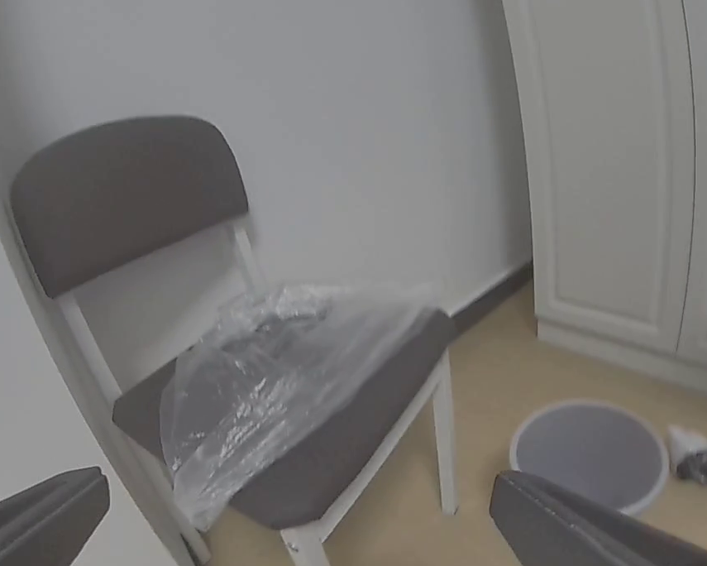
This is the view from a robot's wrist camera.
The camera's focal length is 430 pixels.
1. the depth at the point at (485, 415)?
Around 100.4 cm.
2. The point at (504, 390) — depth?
About 106.5 cm.
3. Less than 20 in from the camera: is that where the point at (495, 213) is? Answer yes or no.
No.
